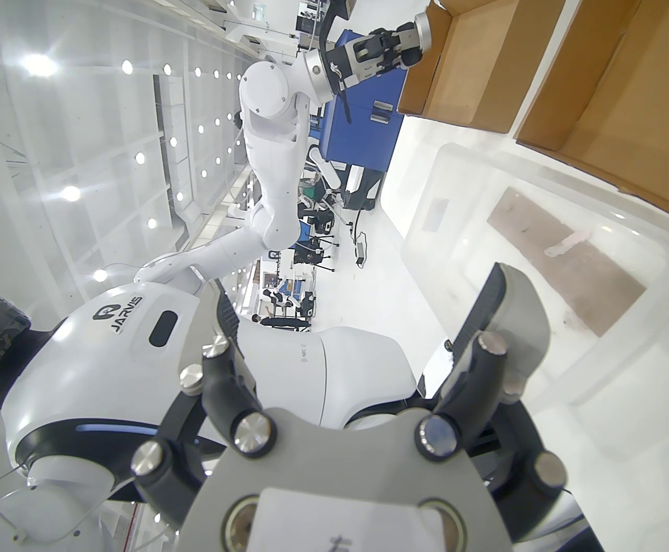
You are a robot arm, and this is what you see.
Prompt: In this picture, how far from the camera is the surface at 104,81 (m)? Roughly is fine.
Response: 3.27

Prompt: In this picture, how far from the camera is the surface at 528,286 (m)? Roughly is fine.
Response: 0.08

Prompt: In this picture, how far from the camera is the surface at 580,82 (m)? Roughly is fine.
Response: 0.24

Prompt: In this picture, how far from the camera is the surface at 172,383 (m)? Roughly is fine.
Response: 0.31

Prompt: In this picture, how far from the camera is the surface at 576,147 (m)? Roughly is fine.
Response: 0.27

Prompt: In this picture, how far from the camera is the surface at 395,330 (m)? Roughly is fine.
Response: 1.97

